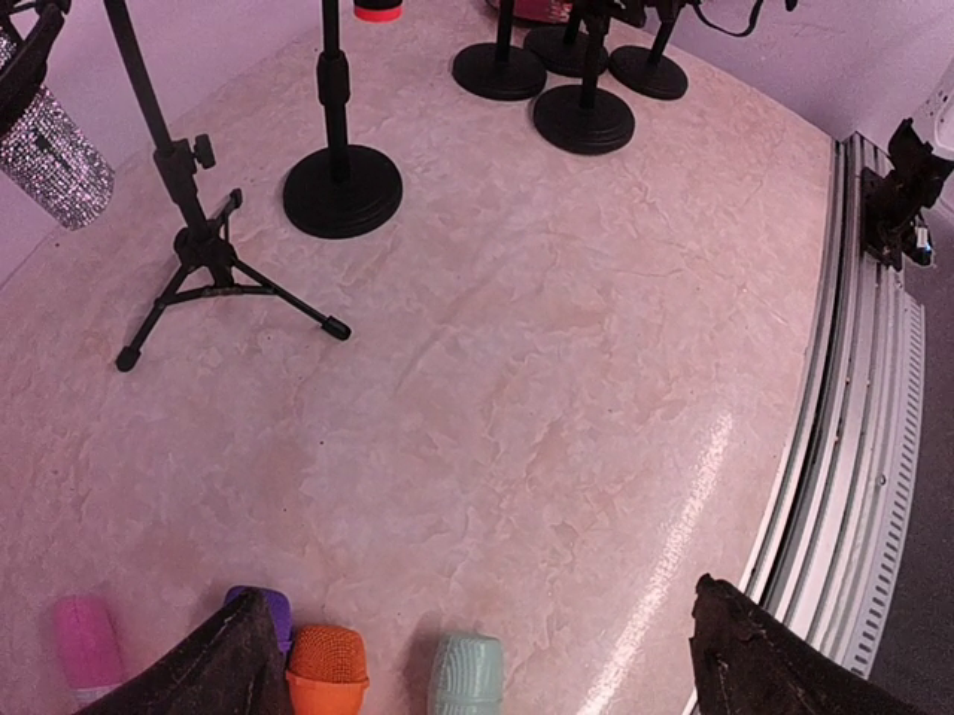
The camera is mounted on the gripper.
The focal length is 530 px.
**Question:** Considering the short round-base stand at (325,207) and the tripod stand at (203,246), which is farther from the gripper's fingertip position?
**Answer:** the short round-base stand

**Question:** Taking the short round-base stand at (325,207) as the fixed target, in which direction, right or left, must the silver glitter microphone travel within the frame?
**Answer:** right

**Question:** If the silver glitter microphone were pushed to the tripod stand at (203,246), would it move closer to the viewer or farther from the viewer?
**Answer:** farther

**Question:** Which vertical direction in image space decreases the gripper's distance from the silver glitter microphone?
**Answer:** up

